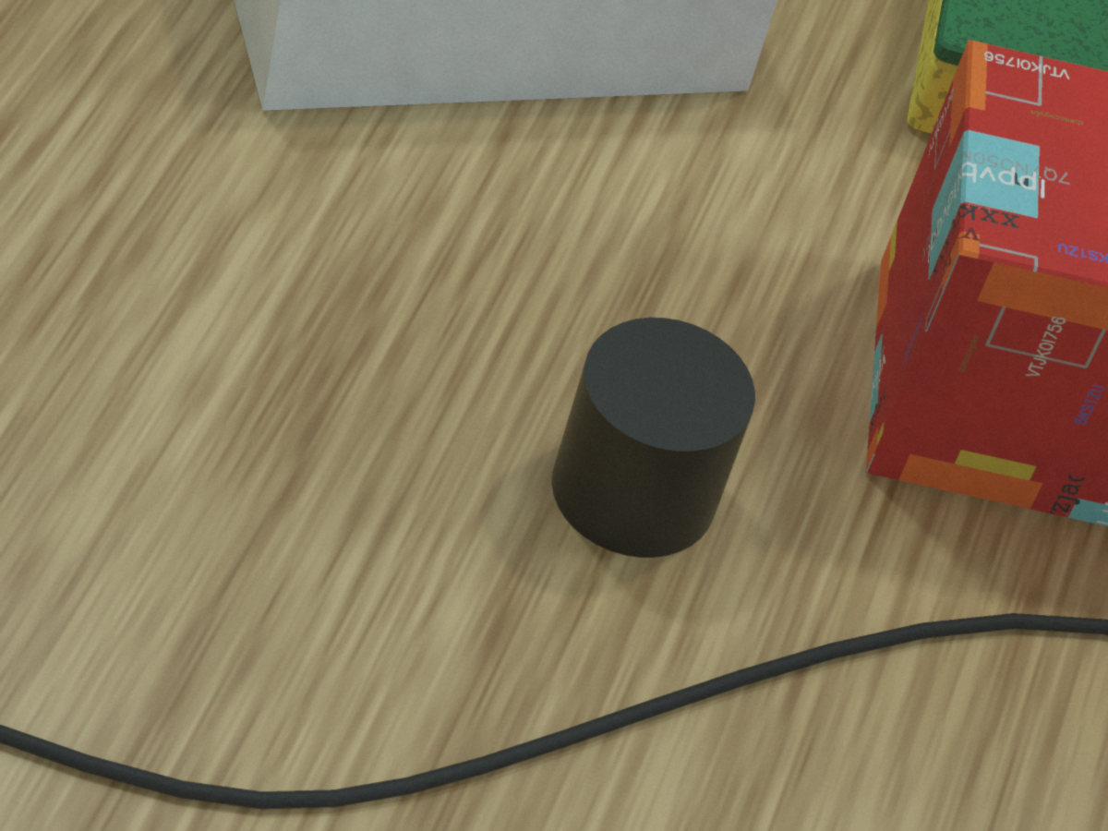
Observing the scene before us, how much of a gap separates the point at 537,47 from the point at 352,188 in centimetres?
5.8

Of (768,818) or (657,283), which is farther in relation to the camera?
(657,283)

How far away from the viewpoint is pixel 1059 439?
661 mm

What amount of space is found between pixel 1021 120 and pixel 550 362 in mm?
118

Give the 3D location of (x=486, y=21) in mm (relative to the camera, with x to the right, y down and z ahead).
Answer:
(-16, -93, 710)

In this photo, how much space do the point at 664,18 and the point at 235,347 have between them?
0.452 feet

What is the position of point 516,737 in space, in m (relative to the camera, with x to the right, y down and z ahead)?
(-0.008, 0.065, 0.614)

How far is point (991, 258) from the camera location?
24.52 inches

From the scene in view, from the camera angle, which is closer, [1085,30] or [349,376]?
[349,376]

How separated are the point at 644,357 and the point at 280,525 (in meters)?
0.09

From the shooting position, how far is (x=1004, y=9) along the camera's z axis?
74.3cm

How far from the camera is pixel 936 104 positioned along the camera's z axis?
0.74 meters

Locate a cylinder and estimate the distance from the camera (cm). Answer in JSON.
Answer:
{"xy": [652, 437], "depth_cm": 62.4}

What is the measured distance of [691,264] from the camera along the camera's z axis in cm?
71.0

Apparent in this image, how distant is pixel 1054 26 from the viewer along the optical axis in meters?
0.74

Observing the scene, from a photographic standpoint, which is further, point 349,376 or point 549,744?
point 349,376

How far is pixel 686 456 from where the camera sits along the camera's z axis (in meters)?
0.62

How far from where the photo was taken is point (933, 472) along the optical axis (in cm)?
67.4
